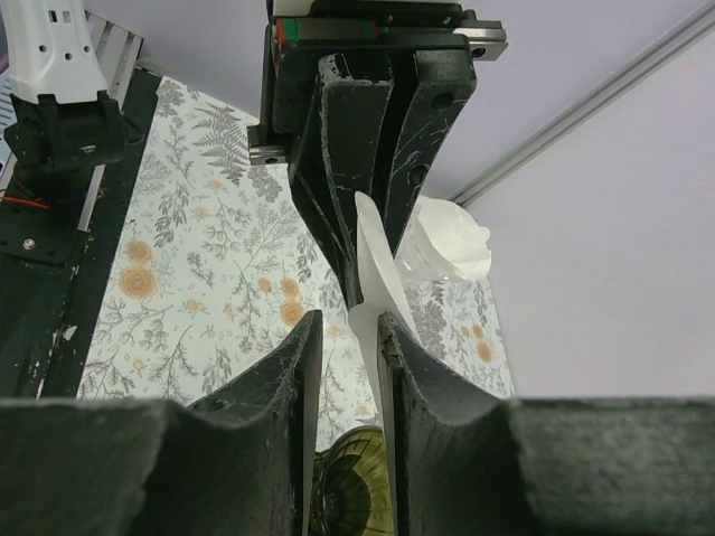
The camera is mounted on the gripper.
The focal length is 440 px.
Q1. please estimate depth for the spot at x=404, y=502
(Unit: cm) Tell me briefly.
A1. The estimated depth of the spot at x=404, y=502 from the camera is 8.3cm.

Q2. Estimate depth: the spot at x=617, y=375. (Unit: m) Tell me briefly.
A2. From the viewpoint of this photo, the spot at x=617, y=375 is 0.692m away.

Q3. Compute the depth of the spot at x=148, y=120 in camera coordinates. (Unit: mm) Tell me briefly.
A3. The depth of the spot at x=148, y=120 is 614mm.

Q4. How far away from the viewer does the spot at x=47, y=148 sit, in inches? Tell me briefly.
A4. Seen from the camera, the spot at x=47, y=148 lies at a depth of 15.1in.

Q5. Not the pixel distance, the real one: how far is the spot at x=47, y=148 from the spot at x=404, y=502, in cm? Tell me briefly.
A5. Straight-line distance, the spot at x=47, y=148 to the spot at x=404, y=502: 43.9cm.

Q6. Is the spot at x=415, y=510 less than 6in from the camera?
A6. Yes.

